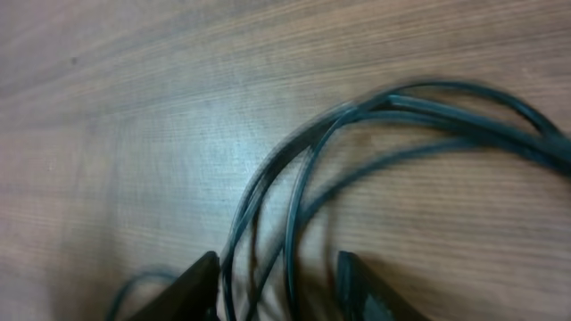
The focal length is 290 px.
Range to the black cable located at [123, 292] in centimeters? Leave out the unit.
14.6
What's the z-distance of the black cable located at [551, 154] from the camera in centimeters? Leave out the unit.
8.2
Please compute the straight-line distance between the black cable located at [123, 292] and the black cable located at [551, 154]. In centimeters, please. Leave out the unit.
18.4
